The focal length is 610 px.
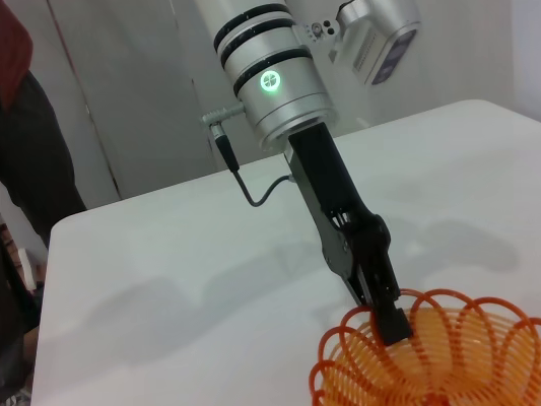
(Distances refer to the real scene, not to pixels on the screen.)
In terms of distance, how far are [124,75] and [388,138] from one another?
102.4 centimetres

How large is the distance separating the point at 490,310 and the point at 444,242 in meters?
0.108

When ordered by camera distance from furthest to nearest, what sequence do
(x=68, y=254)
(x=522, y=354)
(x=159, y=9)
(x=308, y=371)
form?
(x=159, y=9)
(x=68, y=254)
(x=308, y=371)
(x=522, y=354)

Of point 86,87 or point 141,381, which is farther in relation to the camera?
point 86,87

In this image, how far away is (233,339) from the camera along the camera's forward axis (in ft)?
1.631

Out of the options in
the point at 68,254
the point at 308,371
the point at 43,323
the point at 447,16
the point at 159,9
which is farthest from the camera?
the point at 159,9

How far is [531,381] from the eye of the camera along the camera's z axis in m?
0.366

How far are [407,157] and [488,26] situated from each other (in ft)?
0.823

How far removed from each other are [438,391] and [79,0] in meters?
1.426

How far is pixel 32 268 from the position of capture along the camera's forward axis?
1.690 m

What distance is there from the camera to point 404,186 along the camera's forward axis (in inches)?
26.93

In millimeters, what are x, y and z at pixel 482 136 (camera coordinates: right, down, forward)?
(261, -82, 766)

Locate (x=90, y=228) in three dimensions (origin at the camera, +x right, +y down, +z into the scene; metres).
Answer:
(-0.211, 0.030, 0.722)

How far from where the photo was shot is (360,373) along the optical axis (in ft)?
1.275

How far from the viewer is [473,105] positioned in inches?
34.08

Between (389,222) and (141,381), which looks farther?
(389,222)

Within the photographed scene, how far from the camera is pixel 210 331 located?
51.1cm

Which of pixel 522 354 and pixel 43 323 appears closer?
pixel 522 354

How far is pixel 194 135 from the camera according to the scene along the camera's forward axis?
1.777 meters

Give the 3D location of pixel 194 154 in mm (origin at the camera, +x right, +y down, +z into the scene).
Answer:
(-225, -142, 1806)

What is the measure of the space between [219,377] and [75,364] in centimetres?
12.8

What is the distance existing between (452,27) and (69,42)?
1.012 metres

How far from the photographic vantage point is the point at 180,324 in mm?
527
